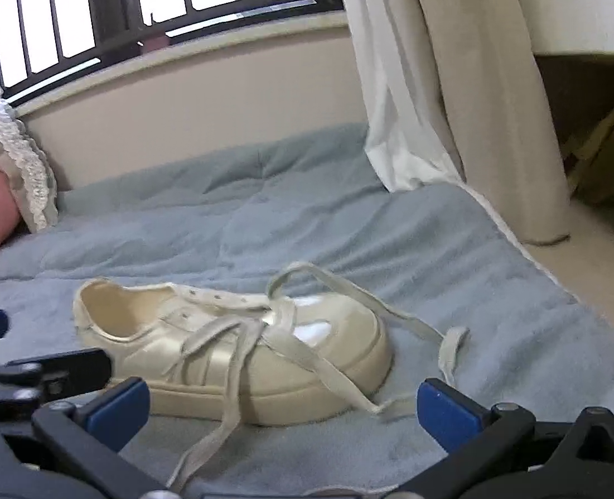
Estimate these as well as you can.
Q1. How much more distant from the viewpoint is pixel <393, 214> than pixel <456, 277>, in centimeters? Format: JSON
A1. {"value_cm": 13.7}

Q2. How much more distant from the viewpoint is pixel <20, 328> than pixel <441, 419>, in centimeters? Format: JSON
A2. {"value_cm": 33.9}

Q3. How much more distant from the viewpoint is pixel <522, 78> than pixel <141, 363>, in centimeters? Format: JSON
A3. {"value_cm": 17.8}

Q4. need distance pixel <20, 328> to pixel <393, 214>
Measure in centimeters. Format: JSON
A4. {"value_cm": 51.4}

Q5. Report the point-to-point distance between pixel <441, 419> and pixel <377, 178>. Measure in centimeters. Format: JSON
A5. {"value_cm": 58.4}

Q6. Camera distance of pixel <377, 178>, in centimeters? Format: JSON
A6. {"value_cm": 66.2}

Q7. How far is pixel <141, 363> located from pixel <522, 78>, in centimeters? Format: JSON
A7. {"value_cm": 52.0}

